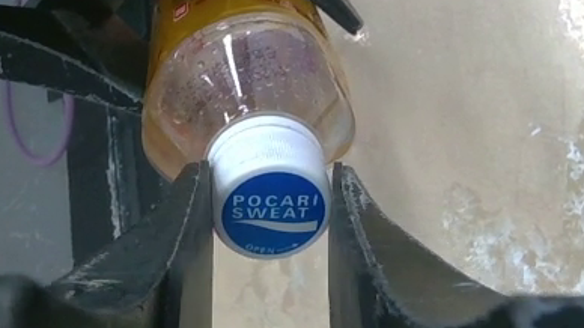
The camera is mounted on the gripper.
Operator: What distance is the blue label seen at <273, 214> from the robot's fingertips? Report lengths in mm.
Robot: around 13 mm
